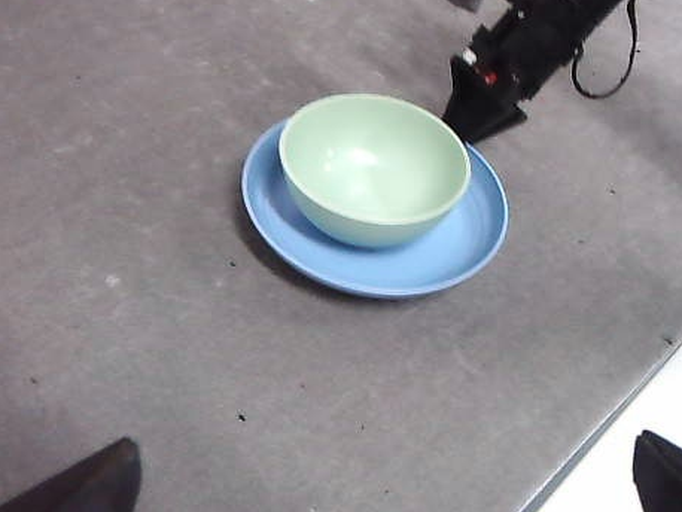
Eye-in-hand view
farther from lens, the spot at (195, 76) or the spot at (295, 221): the spot at (195, 76)
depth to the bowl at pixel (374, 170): 0.546m
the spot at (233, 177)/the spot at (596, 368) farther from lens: the spot at (233, 177)
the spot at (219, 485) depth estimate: 0.384m
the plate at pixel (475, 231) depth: 0.524m
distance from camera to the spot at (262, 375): 0.433m
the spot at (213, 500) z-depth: 0.378m
